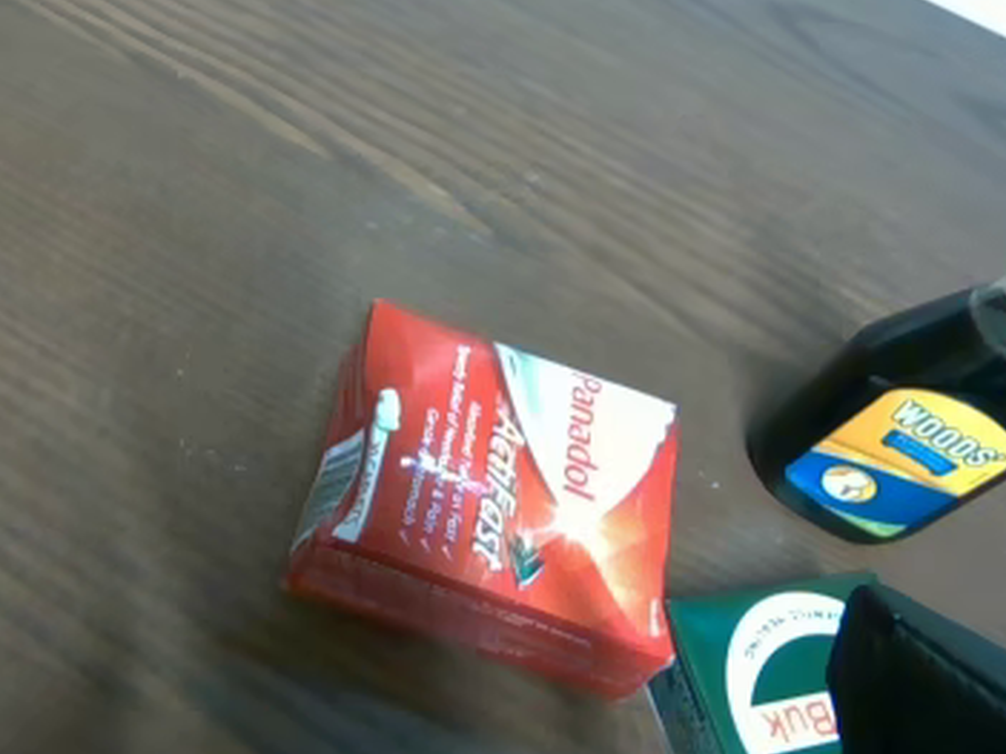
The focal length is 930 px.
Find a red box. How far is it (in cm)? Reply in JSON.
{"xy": [485, 520], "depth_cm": 20.8}
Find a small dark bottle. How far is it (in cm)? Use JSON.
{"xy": [924, 414], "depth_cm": 23.4}
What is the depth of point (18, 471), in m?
0.22
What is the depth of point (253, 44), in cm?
34.2
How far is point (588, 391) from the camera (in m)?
0.24
